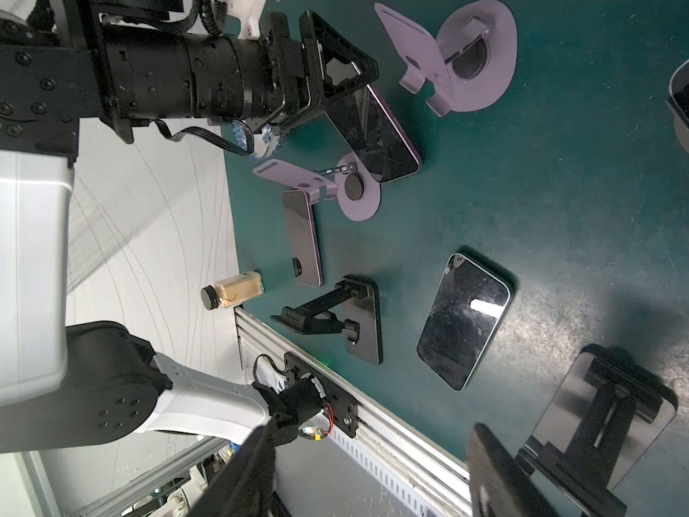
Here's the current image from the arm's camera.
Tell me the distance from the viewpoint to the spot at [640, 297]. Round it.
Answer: About 10 in
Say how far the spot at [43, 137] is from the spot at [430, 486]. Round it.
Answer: About 21 in
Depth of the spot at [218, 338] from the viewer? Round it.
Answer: About 32 in
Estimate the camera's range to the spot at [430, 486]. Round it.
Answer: About 18 in
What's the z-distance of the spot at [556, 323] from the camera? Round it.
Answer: About 12 in
